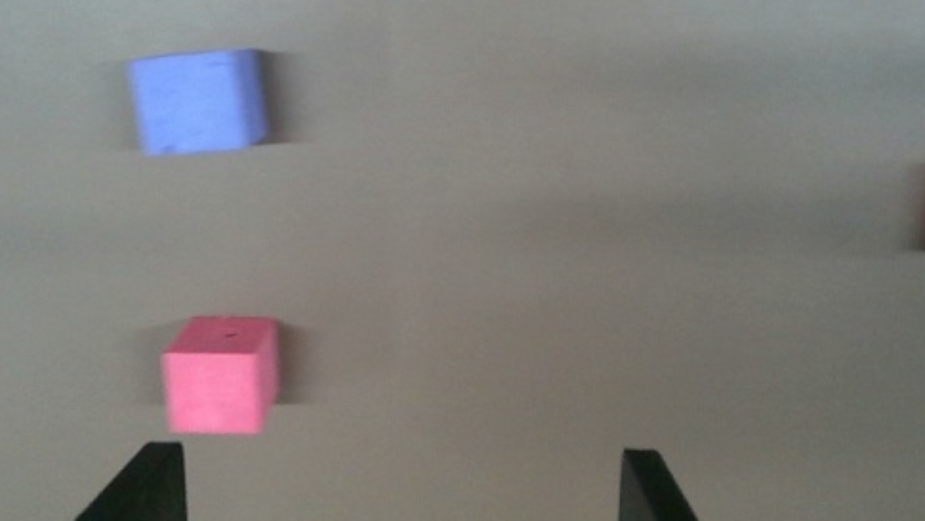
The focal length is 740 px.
Swinging the camera right or left: which one points it more away from the blue-purple cube seen at (201, 102)? right
Taking the top-left corner as the origin, which would have the minimum y pixel coordinate, the pinkish-red cube seen at (222, 365) or the blue-purple cube seen at (201, 102)? the blue-purple cube
